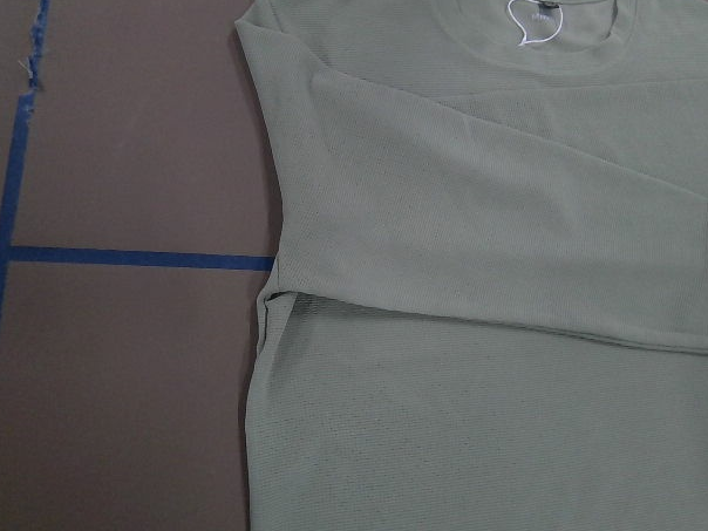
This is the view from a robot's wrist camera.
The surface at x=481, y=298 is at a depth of 39.7 cm.
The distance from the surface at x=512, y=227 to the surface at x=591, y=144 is 10.7 cm.
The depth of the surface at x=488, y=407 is 37.9 cm.
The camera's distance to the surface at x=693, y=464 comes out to 39.4 cm.
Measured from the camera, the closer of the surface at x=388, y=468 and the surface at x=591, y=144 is the surface at x=388, y=468.
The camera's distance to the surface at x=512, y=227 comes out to 41.6 cm.
